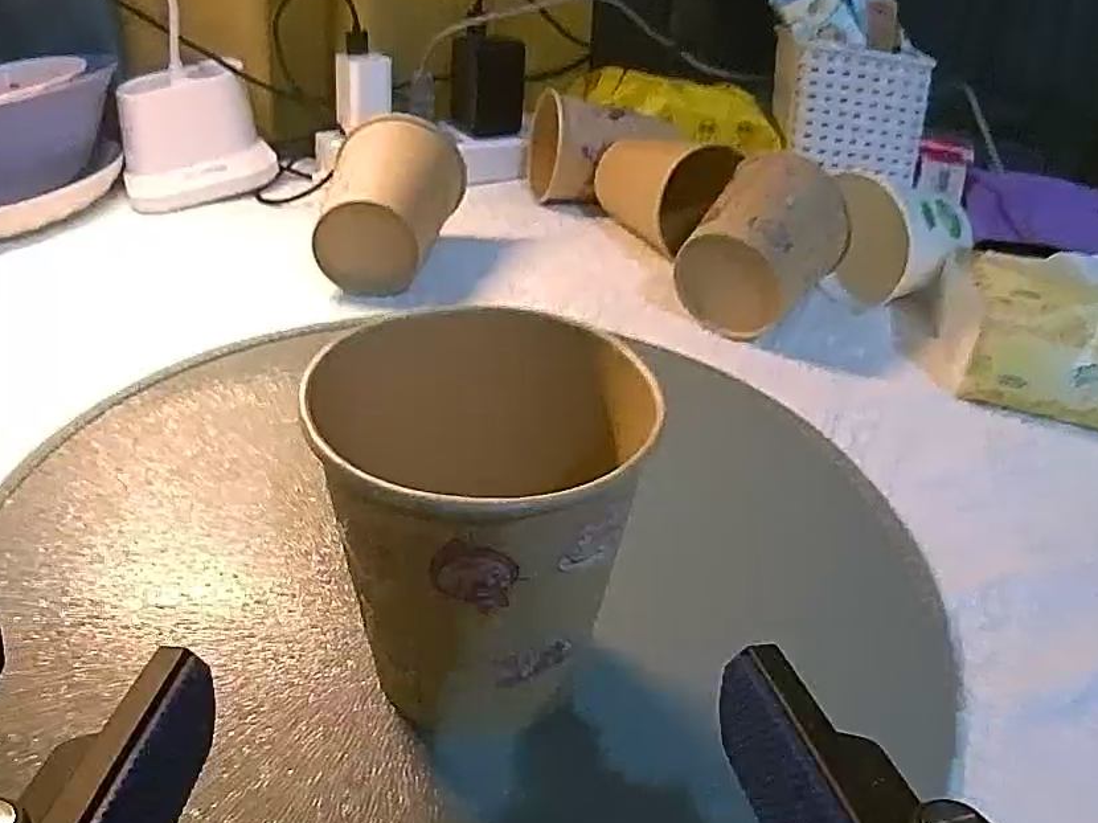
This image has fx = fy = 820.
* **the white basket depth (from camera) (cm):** 46.9
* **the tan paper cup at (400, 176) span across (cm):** 5.6
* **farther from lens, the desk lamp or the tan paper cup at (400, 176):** desk lamp
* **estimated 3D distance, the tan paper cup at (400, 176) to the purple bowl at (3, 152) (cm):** 26.6
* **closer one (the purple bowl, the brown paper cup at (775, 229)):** brown paper cup
